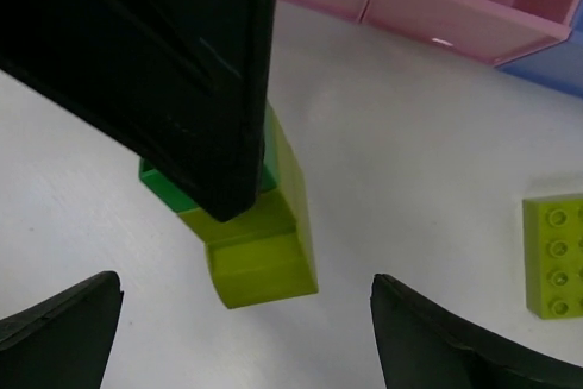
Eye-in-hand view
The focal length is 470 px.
If this photo were printed mirror-reversed across a two-page spread, which page would the yellow-green lego @ 564,233 be on, right or left?
Left.
To place a caption next to the yellow-green lego @ 564,233 outside the gap between the yellow-green lego @ 564,233 and the gripper, should it sit to the left or right of the yellow-green lego @ 564,233?
Right.
Bucketing x into two bins where bin 0 is the right half, which does the smaller pink bin @ 490,13 fall in, column 0 or column 1?
Column 0.
